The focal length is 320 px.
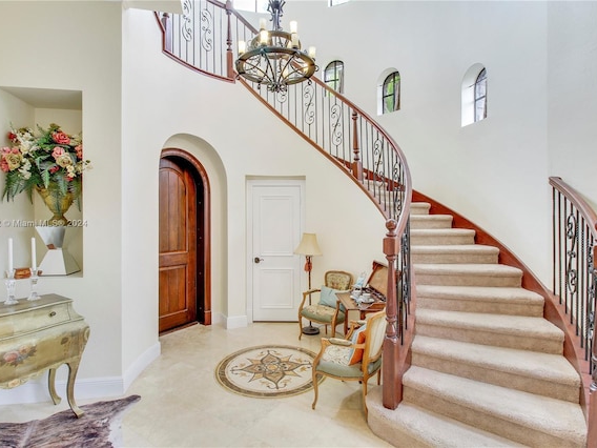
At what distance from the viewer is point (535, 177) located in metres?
3.43

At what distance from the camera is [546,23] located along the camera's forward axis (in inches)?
132

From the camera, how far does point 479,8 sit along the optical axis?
4294 mm

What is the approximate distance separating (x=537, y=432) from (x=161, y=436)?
258cm

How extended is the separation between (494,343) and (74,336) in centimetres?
350

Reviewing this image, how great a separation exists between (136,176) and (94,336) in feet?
5.29

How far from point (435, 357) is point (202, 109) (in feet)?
13.3

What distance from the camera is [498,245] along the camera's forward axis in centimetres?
384

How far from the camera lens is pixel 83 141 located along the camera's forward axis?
291cm

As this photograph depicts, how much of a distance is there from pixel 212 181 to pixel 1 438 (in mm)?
3518

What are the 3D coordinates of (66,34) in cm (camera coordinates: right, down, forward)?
(-213, -174, 287)

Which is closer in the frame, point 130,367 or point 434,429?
point 434,429

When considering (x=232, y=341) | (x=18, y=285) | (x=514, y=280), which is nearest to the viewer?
(x=18, y=285)

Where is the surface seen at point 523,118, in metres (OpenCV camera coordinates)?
(2.47, -1.16, 3.59)

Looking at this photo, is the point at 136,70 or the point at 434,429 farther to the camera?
the point at 136,70

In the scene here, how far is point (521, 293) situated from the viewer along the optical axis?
3081 millimetres

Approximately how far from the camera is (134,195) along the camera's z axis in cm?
328

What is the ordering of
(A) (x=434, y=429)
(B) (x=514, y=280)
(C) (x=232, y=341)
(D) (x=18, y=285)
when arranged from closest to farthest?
(A) (x=434, y=429)
(D) (x=18, y=285)
(B) (x=514, y=280)
(C) (x=232, y=341)

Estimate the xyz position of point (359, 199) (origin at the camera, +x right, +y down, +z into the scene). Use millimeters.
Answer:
(838, -340, 4423)

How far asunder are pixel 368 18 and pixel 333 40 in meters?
0.69

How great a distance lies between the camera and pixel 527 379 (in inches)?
93.6

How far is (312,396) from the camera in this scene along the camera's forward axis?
117 inches
